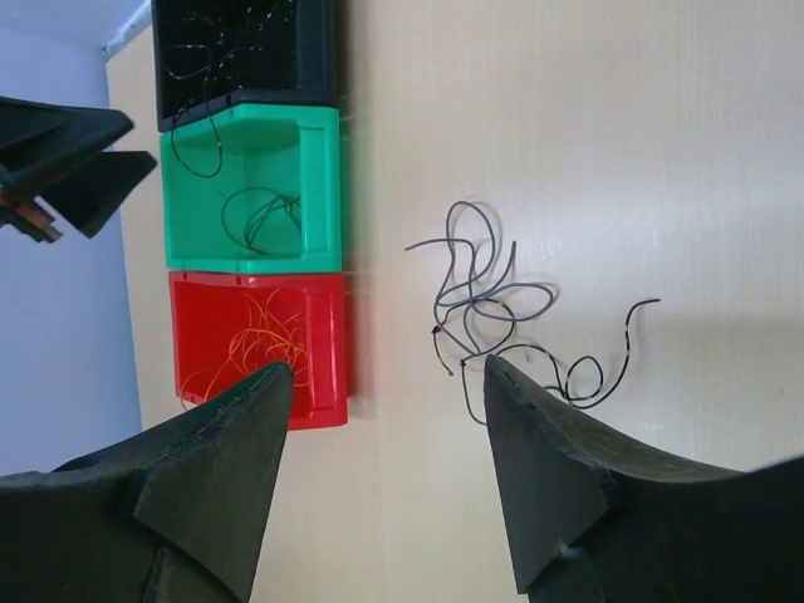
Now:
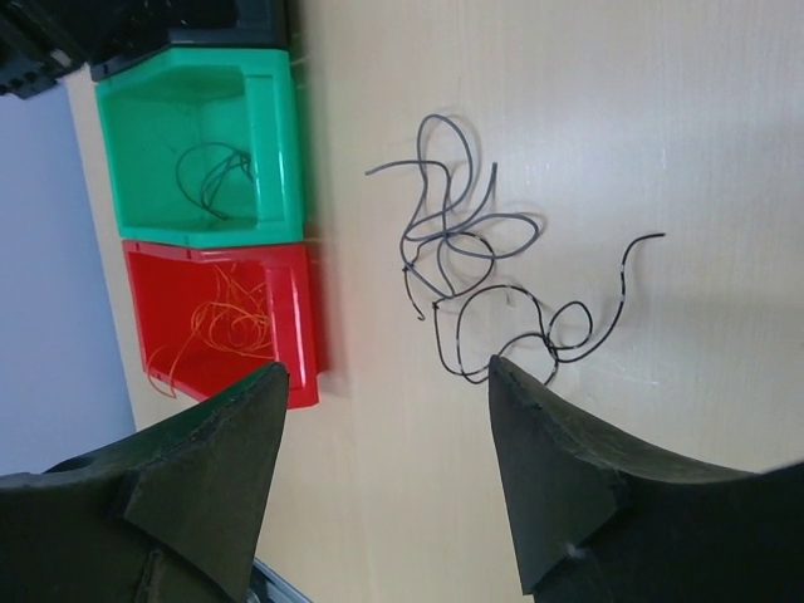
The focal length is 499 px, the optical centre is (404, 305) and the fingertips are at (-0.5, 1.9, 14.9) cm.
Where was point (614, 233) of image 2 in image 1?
[618, 299]
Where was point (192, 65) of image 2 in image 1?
[255, 118]
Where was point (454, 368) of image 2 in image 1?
[480, 418]
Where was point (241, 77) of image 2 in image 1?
[297, 129]
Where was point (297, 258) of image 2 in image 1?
[336, 286]
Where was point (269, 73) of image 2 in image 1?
[322, 126]
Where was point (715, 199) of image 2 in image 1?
[699, 271]
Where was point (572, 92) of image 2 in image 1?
[578, 185]
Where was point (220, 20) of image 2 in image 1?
[282, 83]
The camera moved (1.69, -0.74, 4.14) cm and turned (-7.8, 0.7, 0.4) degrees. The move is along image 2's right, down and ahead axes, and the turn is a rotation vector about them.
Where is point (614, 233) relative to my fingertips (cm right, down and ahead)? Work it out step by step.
Same point in image 1: (618, 299)
Lens distortion: small
Corrected for the turn = (618, 299) rotated by (7.8, -0.7, -0.4) degrees = (613, 229)
Parallax in y = 229 - 233 = -4 px, too small to triangulate
Depth by eye: about 22.3 cm
Right of the camera = (x - centre x) * depth / focal length = (614 - 404) * 22.3 / 499 = 9.4 cm
Down from the camera = (y - centre y) * depth / focal length = (233 - 305) * 22.3 / 499 = -3.2 cm
From the fingertips = (right, down, depth) - fingertips = (9.4, -3.2, 22.3) - (-0.5, 1.9, 14.9) = (9.9, -5.1, 7.4) cm
Between the fingers? no
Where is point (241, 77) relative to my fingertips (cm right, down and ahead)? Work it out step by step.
Same point in image 1: (297, 129)
Lens distortion: small
Corrected for the turn = (297, 129) rotated by (7.8, -0.7, -0.4) degrees = (282, 48)
Parallax in x = 282 - 241 = 41 px
Pixels from centre = 282 - 404 = -122 px
Depth = (focal length * move right - pixels from centre * move ahead) / parallax = (499 * 1.69 - (-122) * 4.14) / 41 = (843.31 - (-505.08)) / 41 = 1348.39 / 41 = 32.9 cm
Right of the camera: about -10.9 cm
Down from the camera: about -15.2 cm
From the fingertips = (right, down, depth) - fingertips = (-10.9, -15.2, 32.9) - (-0.5, 1.9, 14.9) = (-10.4, -17.1, 18.0) cm
Between the fingers? no
